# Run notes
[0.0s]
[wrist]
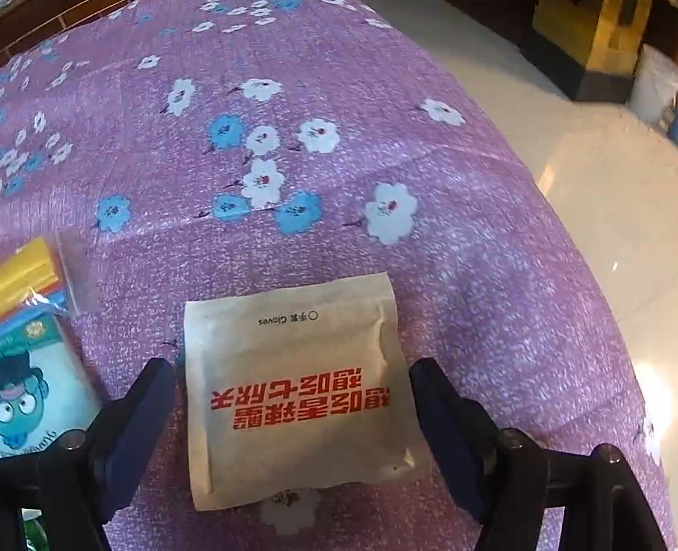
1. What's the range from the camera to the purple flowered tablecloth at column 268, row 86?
180mm.
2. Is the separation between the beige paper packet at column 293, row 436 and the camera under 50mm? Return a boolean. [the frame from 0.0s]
False
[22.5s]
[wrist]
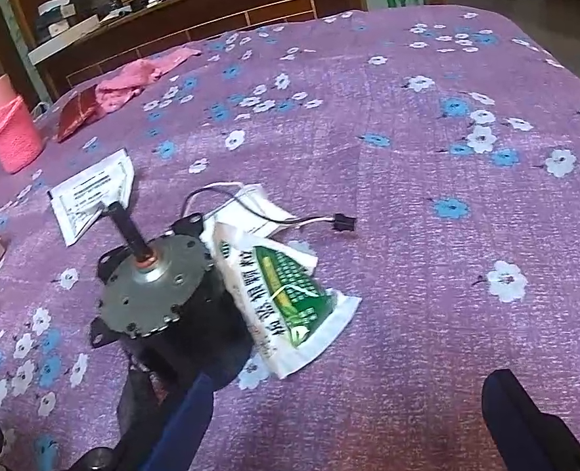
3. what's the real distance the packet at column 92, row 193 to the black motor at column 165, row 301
223mm.
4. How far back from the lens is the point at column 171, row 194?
319mm.
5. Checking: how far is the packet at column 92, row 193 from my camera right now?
327mm.
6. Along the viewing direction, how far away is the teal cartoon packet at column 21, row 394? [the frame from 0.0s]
93mm.
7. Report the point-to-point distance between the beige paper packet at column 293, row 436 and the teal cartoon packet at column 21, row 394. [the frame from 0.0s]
102mm.
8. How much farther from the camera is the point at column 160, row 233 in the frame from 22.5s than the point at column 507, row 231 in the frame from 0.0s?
146mm.
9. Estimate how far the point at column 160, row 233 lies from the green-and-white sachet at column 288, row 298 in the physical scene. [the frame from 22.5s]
139mm.
